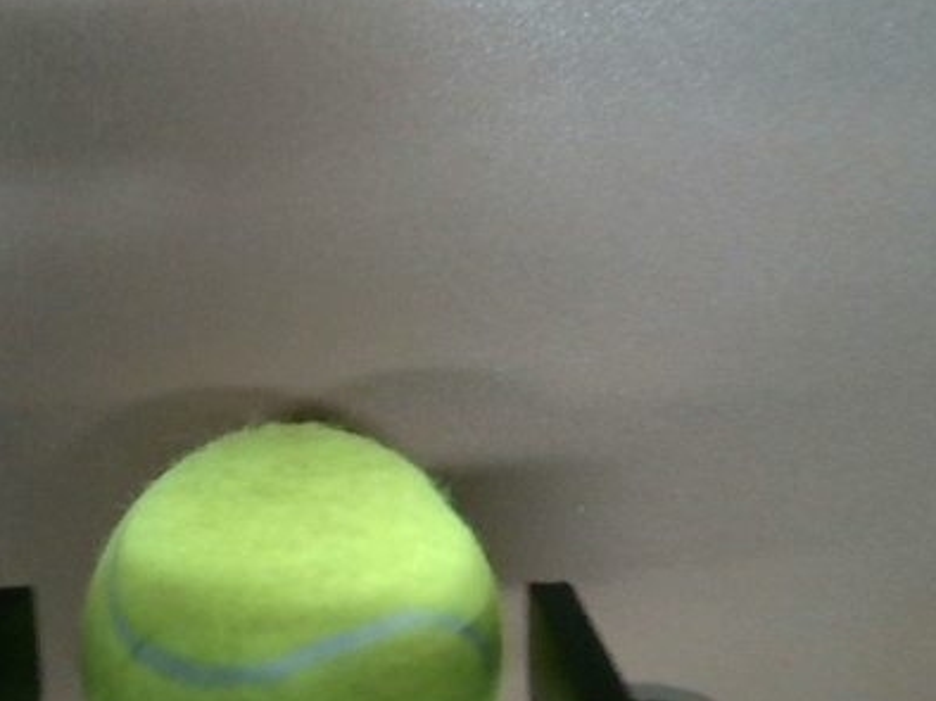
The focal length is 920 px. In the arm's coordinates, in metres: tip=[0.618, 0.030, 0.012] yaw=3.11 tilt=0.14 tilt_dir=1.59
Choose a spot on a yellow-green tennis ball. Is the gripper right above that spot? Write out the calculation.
Yellow-green tennis ball: pixel (291, 630)
Where the gripper would land: (282, 611)
Error right in the image ~ 0.003 m
Error up in the image ~ 0.025 m (measured in the arm's xy plane; from this camera angle, the point appears below the landing spot)
Image right, in the arm's axes = (cos(yaw), sin(yaw)) = (cos(3.11), sin(3.11)) = (-1.000, 0.032)
Image up, in the arm's axes = (-sin(yaw), cos(yaw)) = (-0.032, -1.000)
Move = error right * image right + error up * image up = 0.003 * (-1.000, 0.032) + 0.025 * (-0.032, -1.000) = (-0.004, -0.025) m
Goal = tip + move = (0.618, 0.030) + (-0.004, -0.025) = (0.614, 0.005) m
Length of the move = sqrt((-0.004)**2 + (-0.025)**2) = 0.025 m
Lined up (within 0.02 m)? 0.025 >= 0.02, so no
